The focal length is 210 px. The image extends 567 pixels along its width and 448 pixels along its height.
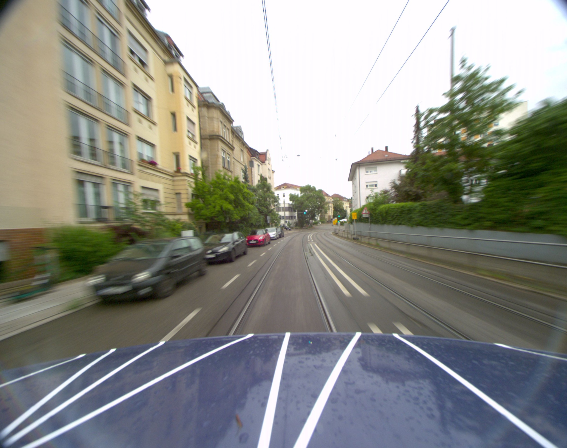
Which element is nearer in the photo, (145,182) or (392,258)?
(392,258)

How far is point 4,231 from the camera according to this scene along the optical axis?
8.04m

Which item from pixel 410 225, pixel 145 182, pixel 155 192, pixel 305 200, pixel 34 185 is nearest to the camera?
pixel 34 185

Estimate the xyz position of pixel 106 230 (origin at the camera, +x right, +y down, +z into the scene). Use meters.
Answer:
(-7.87, 0.30, 9.50)

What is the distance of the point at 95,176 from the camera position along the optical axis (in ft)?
34.4

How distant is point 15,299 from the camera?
499cm

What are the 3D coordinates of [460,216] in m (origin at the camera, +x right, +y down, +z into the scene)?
(8.48, -0.35, 9.78)

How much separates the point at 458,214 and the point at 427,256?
2.87 metres

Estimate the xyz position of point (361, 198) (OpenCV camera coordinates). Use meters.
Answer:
(15.49, -4.97, 40.83)

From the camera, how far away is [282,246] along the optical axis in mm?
17379

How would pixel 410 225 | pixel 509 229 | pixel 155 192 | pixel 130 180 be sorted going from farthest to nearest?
pixel 155 192 → pixel 410 225 → pixel 130 180 → pixel 509 229

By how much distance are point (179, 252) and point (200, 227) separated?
1550cm

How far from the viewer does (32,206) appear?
8897 mm

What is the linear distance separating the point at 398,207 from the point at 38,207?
2005 centimetres

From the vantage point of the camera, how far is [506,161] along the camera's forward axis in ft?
25.3

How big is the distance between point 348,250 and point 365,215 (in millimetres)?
10877

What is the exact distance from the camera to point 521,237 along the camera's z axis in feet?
22.9

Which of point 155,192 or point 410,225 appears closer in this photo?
point 410,225

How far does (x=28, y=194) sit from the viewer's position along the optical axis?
8.80 m

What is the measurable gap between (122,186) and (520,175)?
62.6ft

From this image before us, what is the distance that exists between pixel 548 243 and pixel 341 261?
21.1 feet

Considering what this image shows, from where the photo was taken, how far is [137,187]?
42.7ft

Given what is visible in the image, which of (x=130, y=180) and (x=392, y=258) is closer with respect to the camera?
(x=392, y=258)
